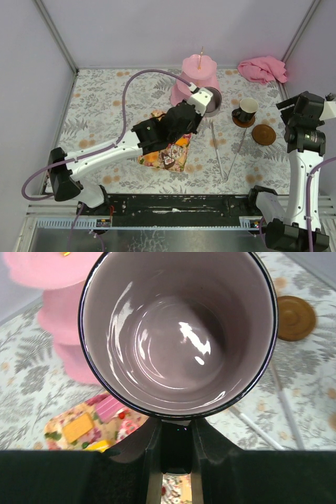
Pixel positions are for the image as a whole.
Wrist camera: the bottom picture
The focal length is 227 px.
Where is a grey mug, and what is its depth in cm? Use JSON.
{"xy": [178, 331], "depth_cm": 14.3}
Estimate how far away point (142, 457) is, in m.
0.066
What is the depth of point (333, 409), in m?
0.416
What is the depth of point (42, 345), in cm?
50.5
